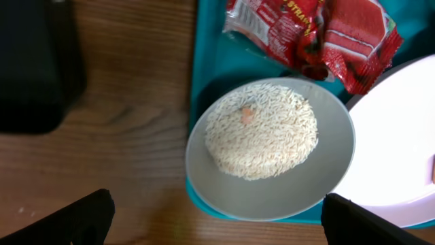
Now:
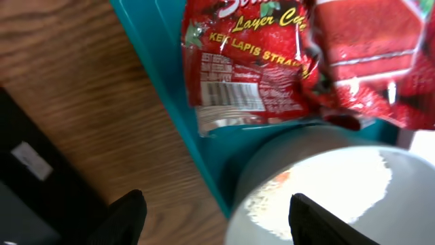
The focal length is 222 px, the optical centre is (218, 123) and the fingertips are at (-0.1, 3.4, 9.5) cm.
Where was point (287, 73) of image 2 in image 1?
[294, 29]
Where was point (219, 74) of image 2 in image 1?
[250, 2]
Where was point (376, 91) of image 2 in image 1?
[344, 60]
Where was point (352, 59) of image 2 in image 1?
[341, 32]
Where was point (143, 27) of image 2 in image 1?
out of view
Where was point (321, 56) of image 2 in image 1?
[322, 25]
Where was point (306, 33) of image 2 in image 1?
[320, 6]
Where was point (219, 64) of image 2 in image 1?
out of view
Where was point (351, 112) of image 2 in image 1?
[325, 67]
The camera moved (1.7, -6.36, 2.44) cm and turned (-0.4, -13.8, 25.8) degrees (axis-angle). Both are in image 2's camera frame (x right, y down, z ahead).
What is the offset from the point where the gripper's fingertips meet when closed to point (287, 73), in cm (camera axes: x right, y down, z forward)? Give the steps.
In image 1: (294, 29)
Lens distortion: small
With the camera's turn undone = (294, 29) rotated by (0.4, 13.8, -25.8) degrees = (302, -20)
Disparity in y = -20 − 73 = -93 px
Pixels from centre = -20 − 123 = -143 px
Depth = (focal length × move down − pixels from centre × move ahead) ÷ disparity = (222 × (-6.36) − (-143) × 2.44) ÷ (-93) = (-1411.92 − (-348.92)) ÷ (-93) = -1063 ÷ (-93) = 11.4 cm
Right of the camera = (x − centre x) × depth ÷ focal length = (287 − 218) × 11.4 ÷ 222 = 3.5 cm
Down from the camera = (y − centre y) × depth ÷ focal length = (73 − 123) × 11.4 ÷ 222 = -2.6 cm
From the fingertips = (right, down, depth) − fingertips = (3.5, -2.6, 11.4) − (-0.1, 3.4, 9.5) = (3.6, -6.0, 1.9) cm
If I closed now, would that point be between the fingertips? no
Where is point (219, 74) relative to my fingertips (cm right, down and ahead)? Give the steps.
In image 1: (250, 2)
Lens distortion: small
With the camera's turn undone = (250, 2) rotated by (0.4, 13.8, -25.8) degrees = (246, -18)
Disparity in y = -18 − 74 = -92 px
Pixels from centre = -18 − 123 = -141 px
Depth = (focal length × move down − pixels from centre × move ahead) ÷ disparity = (222 × (-6.36) − (-141) × 2.44) ÷ (-92) = (-1411.92 − (-344.04)) ÷ (-92) = -1067.88 ÷ (-92) = 11.6 cm
Right of the camera = (x − centre x) × depth ÷ focal length = (219 − 218) × 11.6 ÷ 222 = 0.1 cm
Down from the camera = (y − centre y) × depth ÷ focal length = (74 − 123) × 11.6 ÷ 222 = -2.6 cm
From the fingertips = (right, down, depth) − fingertips = (0.1, -2.6, 11.6) − (-0.1, 3.4, 9.5) = (0.2, -6.0, 2.1) cm
If I closed now, would that point be between the fingertips? no
